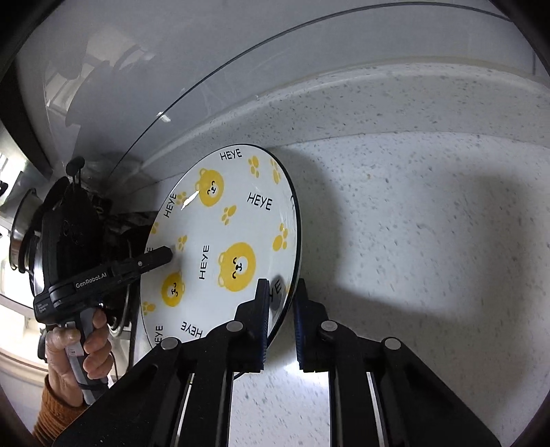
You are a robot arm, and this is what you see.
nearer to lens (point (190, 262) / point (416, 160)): point (416, 160)
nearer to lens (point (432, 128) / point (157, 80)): point (432, 128)
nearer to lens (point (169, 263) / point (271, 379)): point (271, 379)
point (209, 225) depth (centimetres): 19.3
